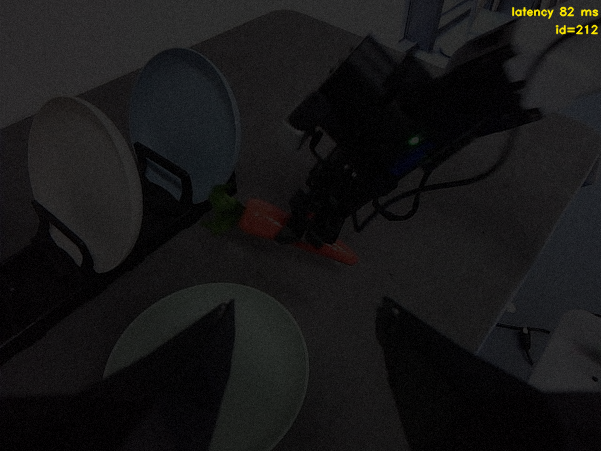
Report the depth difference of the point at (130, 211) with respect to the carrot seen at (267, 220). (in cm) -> -7 centimetres
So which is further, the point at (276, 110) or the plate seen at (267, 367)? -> The point at (276, 110)
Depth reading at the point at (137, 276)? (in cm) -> 53 centimetres
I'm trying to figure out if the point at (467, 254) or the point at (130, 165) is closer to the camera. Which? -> The point at (130, 165)
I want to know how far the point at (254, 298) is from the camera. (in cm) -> 49 centimetres
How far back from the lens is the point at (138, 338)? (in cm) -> 46 centimetres
